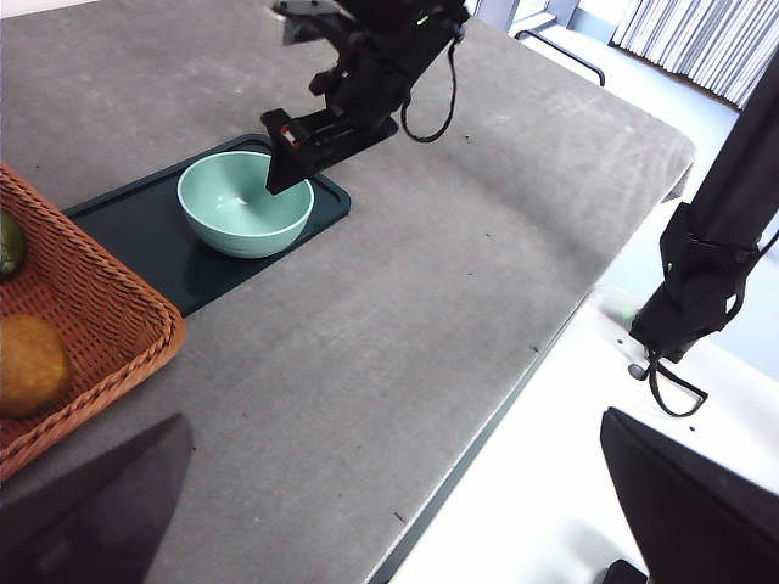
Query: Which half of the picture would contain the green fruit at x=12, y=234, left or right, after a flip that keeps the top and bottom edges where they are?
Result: right
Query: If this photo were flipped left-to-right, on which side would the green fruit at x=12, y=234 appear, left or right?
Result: right
